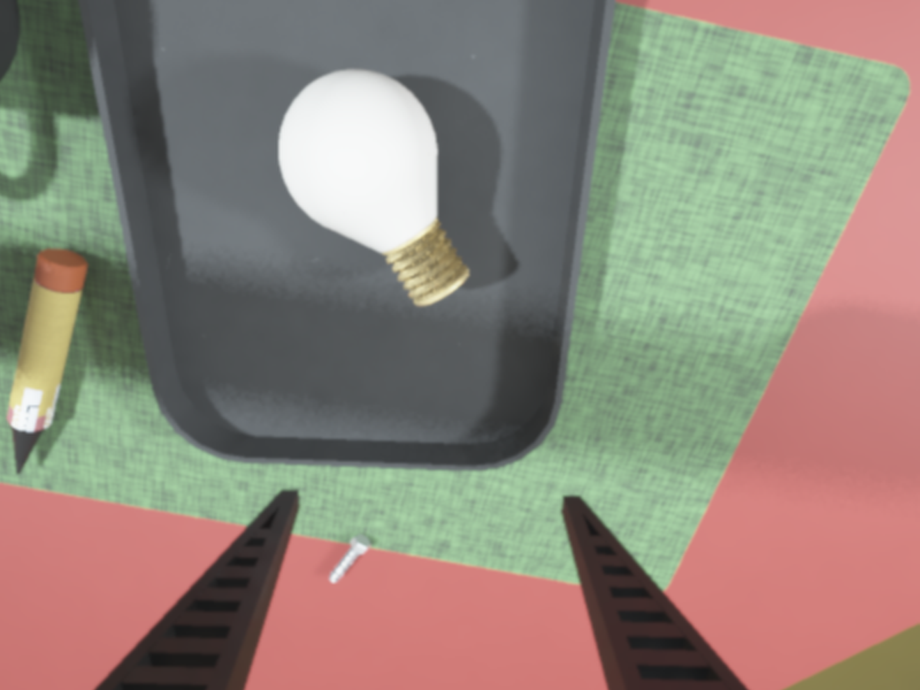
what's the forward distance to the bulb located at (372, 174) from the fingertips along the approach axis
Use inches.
3.3 in
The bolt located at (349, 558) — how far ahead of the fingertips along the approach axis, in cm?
13.8 cm
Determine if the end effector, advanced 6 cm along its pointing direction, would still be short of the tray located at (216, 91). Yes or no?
yes
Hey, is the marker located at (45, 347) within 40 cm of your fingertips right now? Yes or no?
yes
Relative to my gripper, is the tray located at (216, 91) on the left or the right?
left
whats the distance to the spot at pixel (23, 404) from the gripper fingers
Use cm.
23.6 cm
